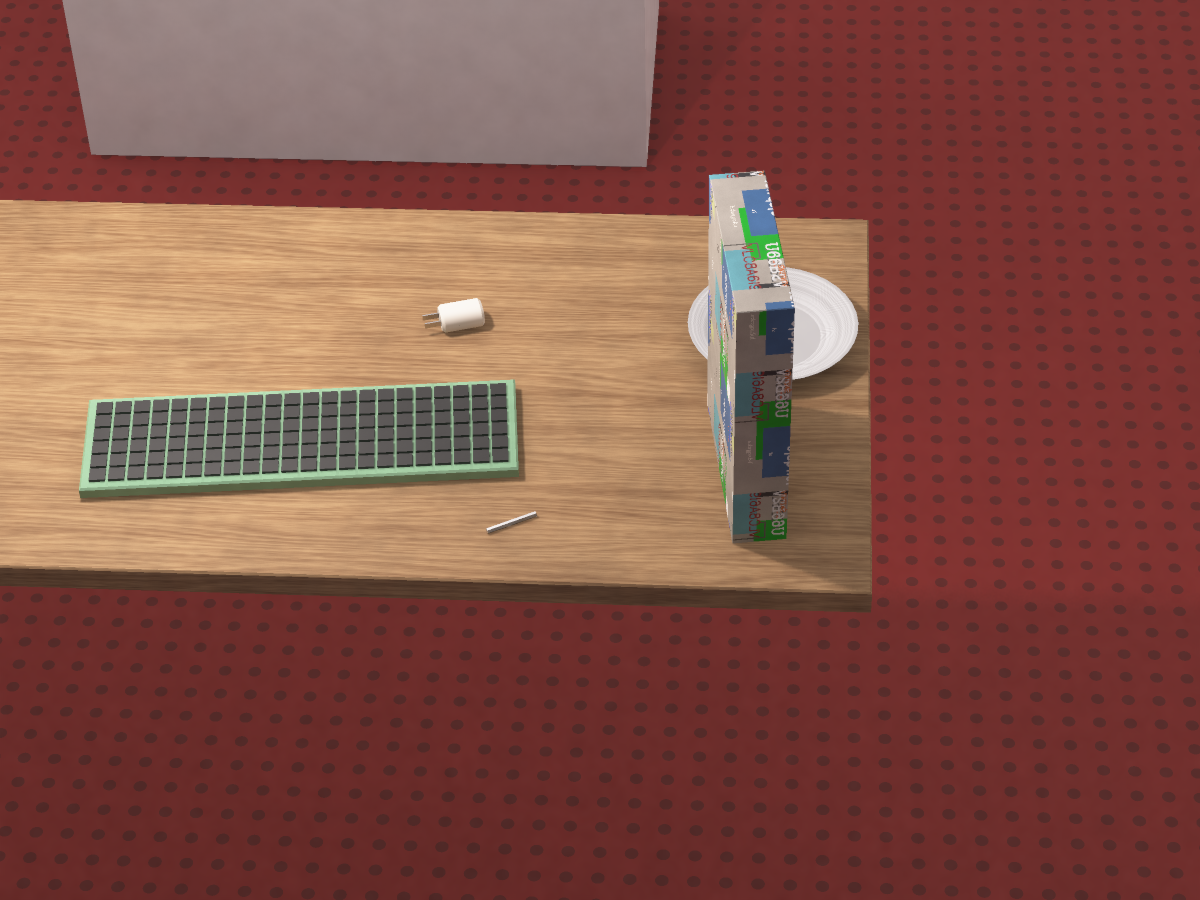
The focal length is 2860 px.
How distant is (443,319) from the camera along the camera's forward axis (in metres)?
2.977

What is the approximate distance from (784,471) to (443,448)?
14.16 inches

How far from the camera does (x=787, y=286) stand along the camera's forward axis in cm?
258.2

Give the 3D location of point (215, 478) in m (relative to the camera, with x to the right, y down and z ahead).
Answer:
(-0.380, 0.028, 2.829)

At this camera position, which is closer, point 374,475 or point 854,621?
point 374,475

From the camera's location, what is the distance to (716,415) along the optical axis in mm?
2822

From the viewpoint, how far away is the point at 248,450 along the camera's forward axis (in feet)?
9.355

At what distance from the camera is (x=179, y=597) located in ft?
12.424

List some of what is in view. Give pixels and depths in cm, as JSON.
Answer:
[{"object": "charger", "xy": [457, 315], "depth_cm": 297.9}]

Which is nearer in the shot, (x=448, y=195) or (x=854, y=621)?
(x=854, y=621)

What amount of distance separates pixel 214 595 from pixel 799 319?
1.122m

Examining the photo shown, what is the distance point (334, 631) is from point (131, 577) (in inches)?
38.65

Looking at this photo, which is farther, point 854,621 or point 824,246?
point 854,621

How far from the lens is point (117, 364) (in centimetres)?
297.0

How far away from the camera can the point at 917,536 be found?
383.8cm

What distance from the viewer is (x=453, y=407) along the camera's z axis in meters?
2.889

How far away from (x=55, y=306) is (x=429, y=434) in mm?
463

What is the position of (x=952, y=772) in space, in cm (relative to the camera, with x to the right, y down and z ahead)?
(43.7, 40.0, 355.1)
